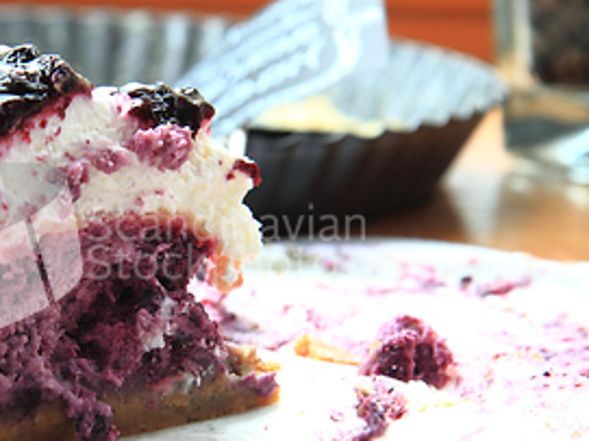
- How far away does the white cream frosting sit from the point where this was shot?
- Along the camera's viewing axis, the white cream frosting is 32.6 cm out.
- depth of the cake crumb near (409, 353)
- From the viewpoint of this photo, the cake crumb near (409, 353) is 34.8 cm away.
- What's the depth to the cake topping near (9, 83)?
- The estimated depth of the cake topping near (9, 83) from the camera is 31.8 cm.
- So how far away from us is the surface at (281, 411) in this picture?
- The surface at (281, 411) lies at roughly 34.3 cm from the camera.
